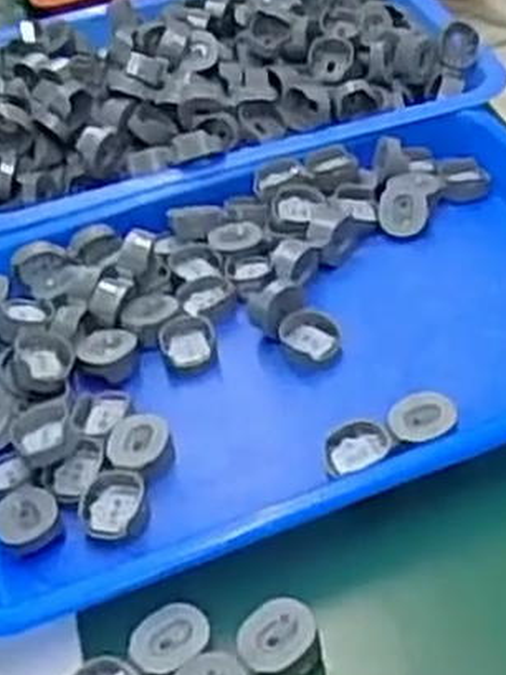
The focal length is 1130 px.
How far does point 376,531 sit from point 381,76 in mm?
311

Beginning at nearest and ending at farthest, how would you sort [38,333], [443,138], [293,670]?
1. [293,670]
2. [38,333]
3. [443,138]

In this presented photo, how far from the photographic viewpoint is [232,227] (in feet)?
1.926

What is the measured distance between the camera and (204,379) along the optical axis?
0.528m

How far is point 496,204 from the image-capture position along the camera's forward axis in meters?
0.598

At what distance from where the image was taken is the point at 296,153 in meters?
0.622

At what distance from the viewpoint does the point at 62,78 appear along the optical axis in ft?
2.211

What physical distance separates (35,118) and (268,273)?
0.175 m

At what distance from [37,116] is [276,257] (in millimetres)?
174

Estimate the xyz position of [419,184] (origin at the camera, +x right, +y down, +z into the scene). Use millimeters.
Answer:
(89, -82, 600)

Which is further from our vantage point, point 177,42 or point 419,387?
point 177,42

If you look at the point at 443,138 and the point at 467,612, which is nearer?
the point at 467,612

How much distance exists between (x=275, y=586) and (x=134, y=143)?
1.002ft

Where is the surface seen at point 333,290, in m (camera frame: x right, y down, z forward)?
(0.039, -0.023, 0.554)

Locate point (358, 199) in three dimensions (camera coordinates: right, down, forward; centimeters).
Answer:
(5.6, -7.3, 59.6)

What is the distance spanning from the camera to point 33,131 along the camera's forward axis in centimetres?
63.8

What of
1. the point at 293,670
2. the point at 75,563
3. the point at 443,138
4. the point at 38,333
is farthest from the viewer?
the point at 443,138

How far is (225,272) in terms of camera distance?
1.879 feet

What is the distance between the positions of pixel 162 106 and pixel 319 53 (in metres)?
0.096

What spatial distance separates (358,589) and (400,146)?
11.01 inches

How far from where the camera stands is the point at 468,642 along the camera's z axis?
41.9 cm

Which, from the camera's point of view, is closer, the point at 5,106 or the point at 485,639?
the point at 485,639

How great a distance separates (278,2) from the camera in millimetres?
691
